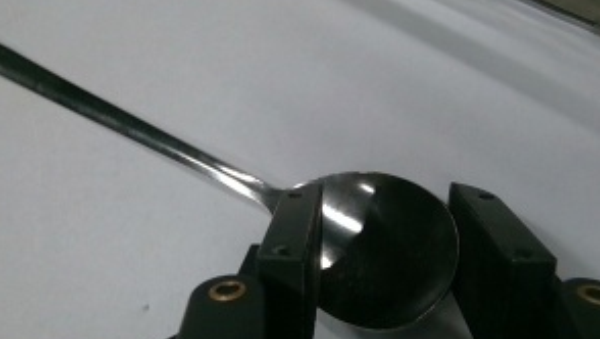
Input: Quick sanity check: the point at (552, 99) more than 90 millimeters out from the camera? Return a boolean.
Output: true
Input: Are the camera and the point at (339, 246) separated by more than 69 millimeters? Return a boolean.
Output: true
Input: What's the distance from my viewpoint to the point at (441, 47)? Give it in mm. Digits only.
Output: 133
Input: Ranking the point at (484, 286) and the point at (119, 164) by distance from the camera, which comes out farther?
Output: point at (119, 164)
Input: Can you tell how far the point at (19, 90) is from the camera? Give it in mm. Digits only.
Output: 160
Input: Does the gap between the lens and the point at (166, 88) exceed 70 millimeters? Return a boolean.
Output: true
